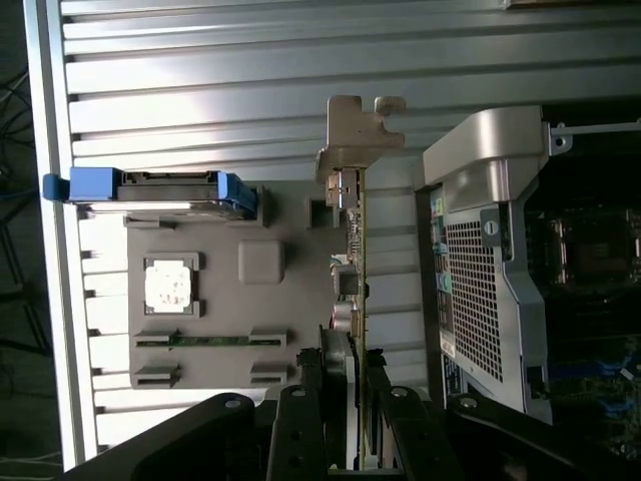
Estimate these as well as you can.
<question>Depth to the point at (154, 250), please. Report lengths in inches. Answer in a sentence.</question>
<answer>The distance between the lens and the point at (154, 250) is 15.4 in.</answer>
<question>Please tell me the depth of the point at (49, 47) as seen from the camera. Report lengths in inches. Answer in a sentence.</question>
<answer>Seen from the camera, the point at (49, 47) lies at a depth of 15.9 in.</answer>
<question>Camera-to-point at (562, 104) range? Report lengths in inches. Answer in a sentence.</question>
<answer>The distance from the camera to the point at (562, 104) is 9.2 in.</answer>
<question>Could you estimate how far the point at (520, 403) is from the camera? Report lengths in inches. Answer in a sentence.</question>
<answer>Measured from the camera, the point at (520, 403) is 9.5 in away.</answer>
<question>What is the Euclidean distance between the point at (520, 403) and the point at (154, 250)? Report lengths in inches. Answer in a sentence.</question>
<answer>The distance of the point at (520, 403) from the point at (154, 250) is about 13.3 in.</answer>
